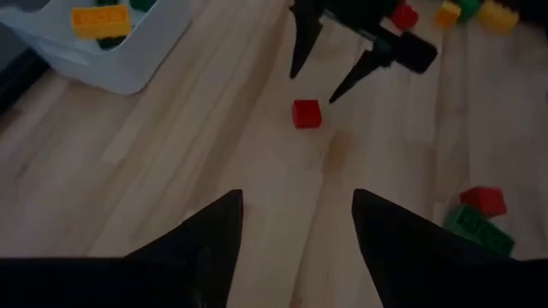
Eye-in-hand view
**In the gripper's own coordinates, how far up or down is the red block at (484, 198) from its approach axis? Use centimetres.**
Shift 9.8 cm down.

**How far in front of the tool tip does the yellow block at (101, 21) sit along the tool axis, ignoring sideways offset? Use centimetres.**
I'd say 27.5 cm.

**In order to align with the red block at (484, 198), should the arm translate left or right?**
Right, I think.

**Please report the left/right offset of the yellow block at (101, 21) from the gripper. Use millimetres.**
Just about 225 mm left.

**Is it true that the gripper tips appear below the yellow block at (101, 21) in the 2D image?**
Yes.

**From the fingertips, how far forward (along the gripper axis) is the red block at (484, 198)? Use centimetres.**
Something like 18.5 cm.

